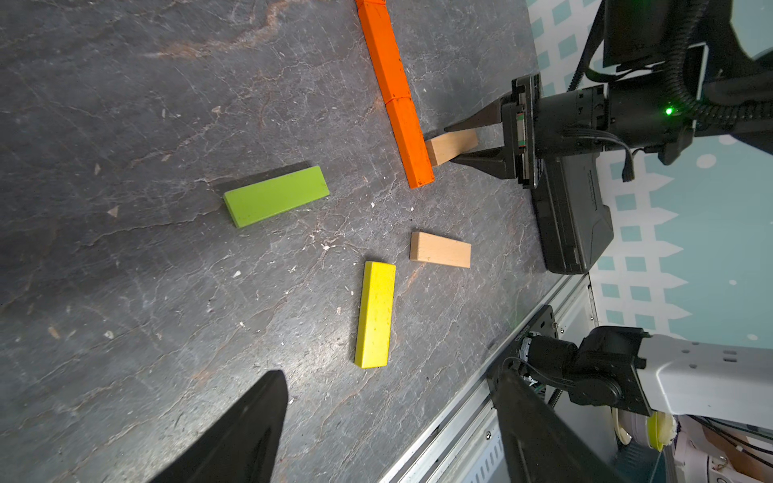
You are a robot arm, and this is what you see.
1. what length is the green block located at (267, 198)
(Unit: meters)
0.074
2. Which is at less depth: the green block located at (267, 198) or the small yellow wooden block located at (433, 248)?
green block
